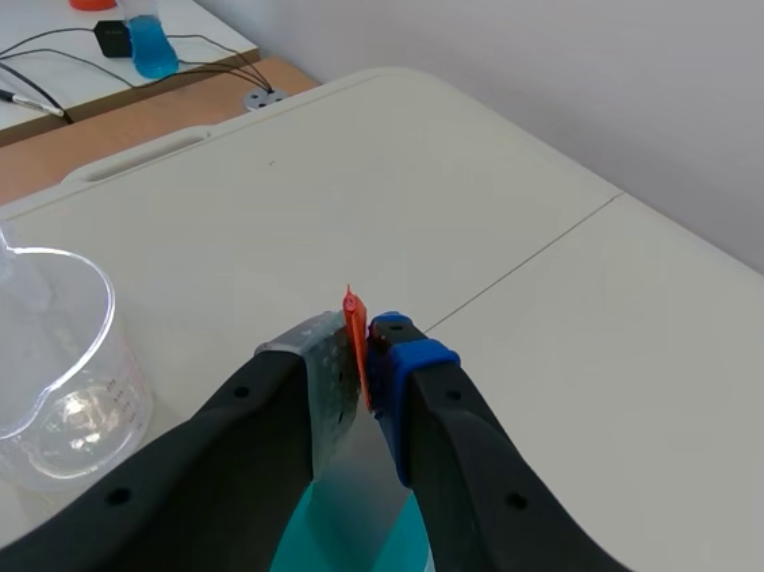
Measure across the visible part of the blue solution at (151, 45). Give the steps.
True size ~ 5.8 cm
Edges: (132, 53), (166, 40)
Apparent size = sqrt((166 - 132)**2 + (53 - 40)**2) = 36 px
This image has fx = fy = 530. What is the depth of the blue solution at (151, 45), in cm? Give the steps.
Distance = focal length * true size / apparent size = 530 * 5.8 / 36 = 85.4 cm
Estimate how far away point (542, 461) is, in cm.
27.9
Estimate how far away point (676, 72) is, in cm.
47.2
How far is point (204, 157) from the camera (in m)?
0.410
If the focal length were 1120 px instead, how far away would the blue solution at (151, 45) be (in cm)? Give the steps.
Distance = focal length * true size / apparent size = 1120 * 5.8 / 36 = 180.4 cm
